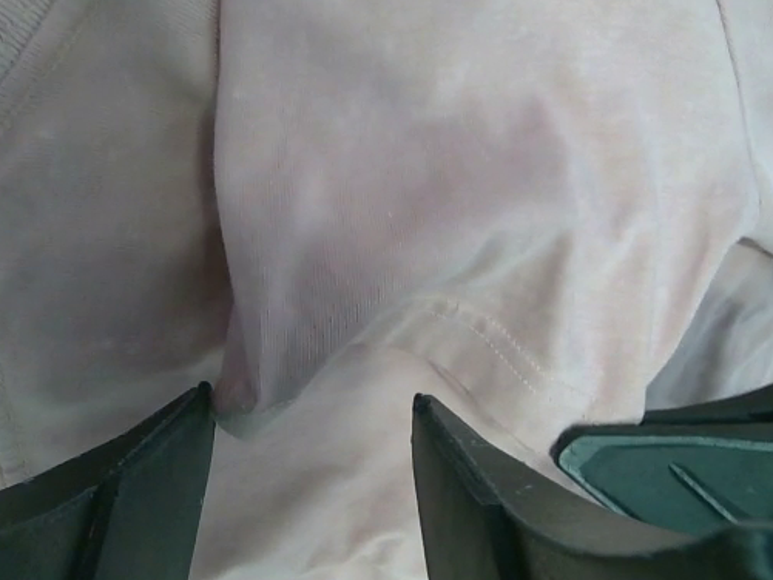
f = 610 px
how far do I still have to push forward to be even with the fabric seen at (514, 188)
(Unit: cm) 5.0 centimetres in the pointing direction.
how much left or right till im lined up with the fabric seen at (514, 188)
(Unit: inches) For the fabric seen at (514, 188): 2.1 inches right.
